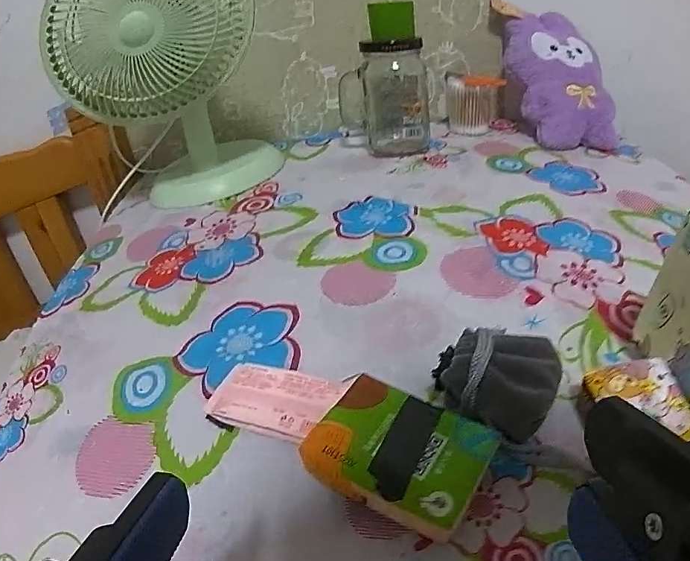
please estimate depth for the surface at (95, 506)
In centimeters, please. 19.5
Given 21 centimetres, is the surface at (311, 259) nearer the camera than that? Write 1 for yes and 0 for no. 0
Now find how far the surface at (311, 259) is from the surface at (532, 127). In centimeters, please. 42.0
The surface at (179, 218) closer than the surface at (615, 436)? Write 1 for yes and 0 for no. 0
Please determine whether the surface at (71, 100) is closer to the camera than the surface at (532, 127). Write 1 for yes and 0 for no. 1
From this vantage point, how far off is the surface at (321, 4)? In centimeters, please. 54.3
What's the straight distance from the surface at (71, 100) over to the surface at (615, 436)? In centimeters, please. 50.7
